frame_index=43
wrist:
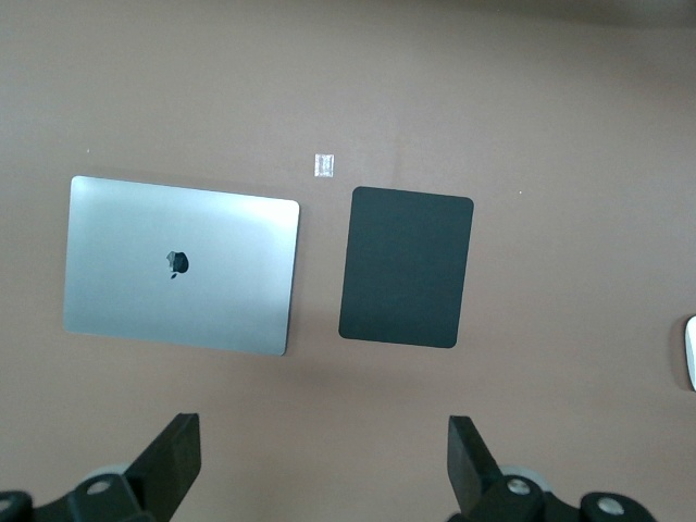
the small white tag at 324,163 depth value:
22.1in
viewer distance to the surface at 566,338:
22.9in
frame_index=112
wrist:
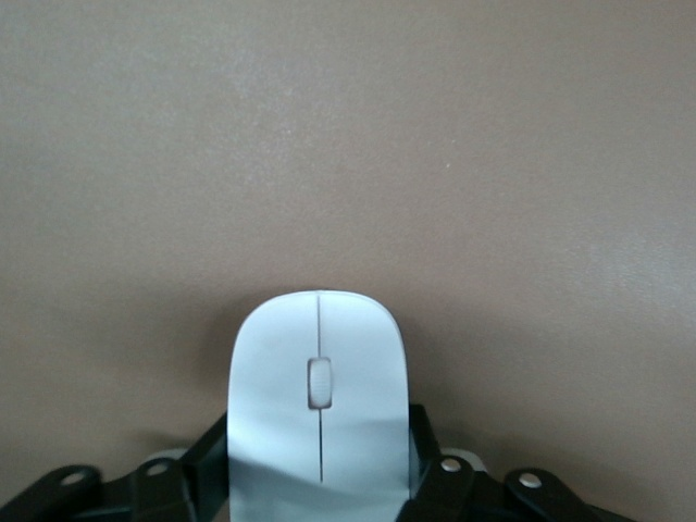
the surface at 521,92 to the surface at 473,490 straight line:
5.2in
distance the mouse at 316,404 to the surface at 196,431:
1.9in
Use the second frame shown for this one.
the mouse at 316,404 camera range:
5.3in
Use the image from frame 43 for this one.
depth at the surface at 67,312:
22.6in
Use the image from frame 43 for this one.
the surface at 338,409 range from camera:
23.2in
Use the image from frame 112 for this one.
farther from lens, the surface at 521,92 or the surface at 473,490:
the surface at 521,92
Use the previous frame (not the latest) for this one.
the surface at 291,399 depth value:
23.2in
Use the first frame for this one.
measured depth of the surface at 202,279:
22.3in
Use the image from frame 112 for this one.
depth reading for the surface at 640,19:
6.0in
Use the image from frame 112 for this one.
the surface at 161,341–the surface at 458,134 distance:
5.0in
